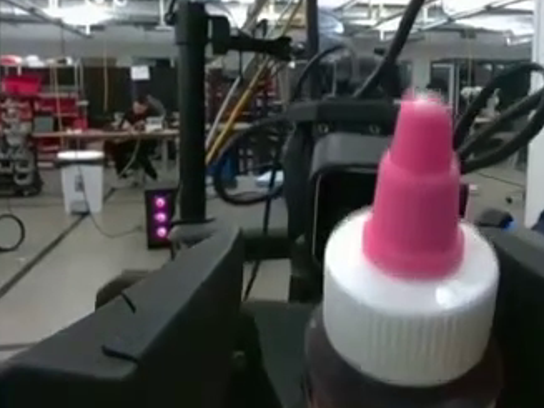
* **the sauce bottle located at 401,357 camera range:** 7.6 cm.
